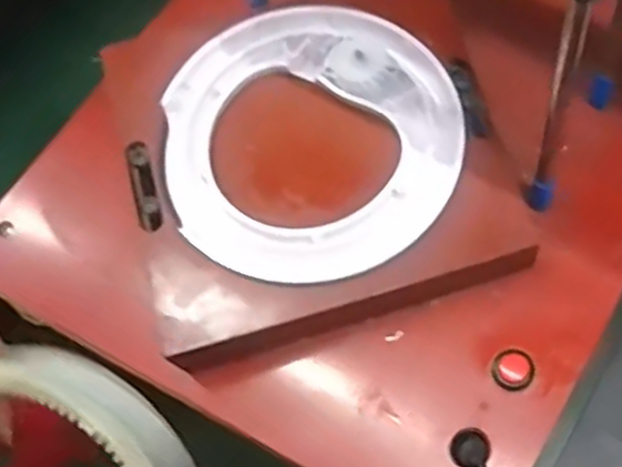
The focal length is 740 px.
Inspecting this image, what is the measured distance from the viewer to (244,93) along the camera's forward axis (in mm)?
366

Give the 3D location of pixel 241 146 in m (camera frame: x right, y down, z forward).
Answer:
(-0.028, -0.038, 0.354)

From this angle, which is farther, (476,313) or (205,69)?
(205,69)

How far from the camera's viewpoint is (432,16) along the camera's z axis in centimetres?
36.8

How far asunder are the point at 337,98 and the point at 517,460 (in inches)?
7.20

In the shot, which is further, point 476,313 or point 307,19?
point 307,19

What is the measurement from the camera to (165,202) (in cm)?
35.3

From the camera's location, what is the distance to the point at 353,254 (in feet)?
1.06

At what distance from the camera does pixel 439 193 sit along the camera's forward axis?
325 millimetres

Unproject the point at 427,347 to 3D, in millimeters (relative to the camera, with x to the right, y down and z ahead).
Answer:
(52, 51, 331)

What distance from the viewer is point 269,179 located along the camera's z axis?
1.133 ft

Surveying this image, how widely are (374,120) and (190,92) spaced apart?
0.278ft

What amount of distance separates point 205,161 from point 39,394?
129mm

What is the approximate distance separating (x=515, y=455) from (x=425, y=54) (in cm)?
18.8

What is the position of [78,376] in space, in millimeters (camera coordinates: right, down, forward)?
(-75, 49, 271)

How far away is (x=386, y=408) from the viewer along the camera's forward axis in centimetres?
32.5

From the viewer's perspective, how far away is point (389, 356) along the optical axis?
33.2 cm

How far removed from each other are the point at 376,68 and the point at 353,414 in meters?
0.15

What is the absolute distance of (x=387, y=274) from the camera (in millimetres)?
319

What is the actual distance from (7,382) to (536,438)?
0.657 feet
